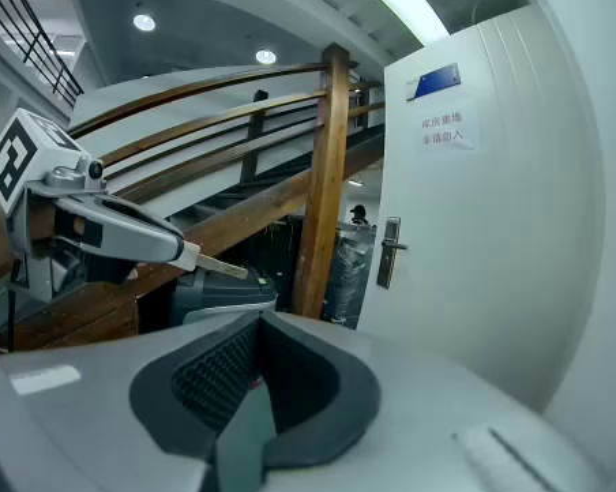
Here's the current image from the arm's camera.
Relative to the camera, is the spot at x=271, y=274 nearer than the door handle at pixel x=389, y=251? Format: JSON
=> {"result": false}
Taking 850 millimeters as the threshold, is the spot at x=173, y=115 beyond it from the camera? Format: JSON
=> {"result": true}
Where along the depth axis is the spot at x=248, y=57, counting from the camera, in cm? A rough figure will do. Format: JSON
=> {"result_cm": 177}
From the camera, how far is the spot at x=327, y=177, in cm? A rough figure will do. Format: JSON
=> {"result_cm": 125}
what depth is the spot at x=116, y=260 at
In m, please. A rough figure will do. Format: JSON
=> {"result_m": 0.14}
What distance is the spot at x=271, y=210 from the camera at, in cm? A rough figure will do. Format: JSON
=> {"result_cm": 123}
